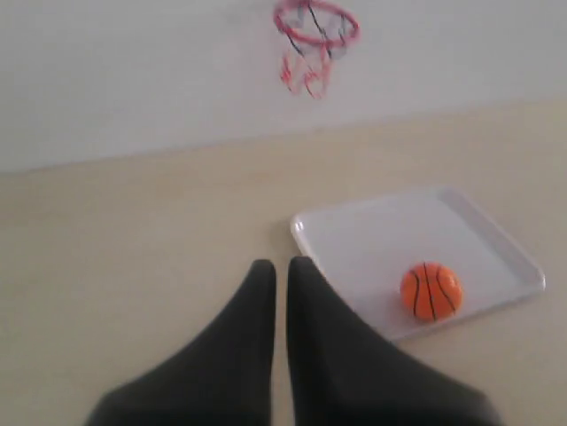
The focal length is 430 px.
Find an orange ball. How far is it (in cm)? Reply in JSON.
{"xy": [431, 289], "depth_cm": 43.2}
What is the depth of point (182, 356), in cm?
7.0
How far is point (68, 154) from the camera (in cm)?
60.7
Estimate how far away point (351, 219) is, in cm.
57.7
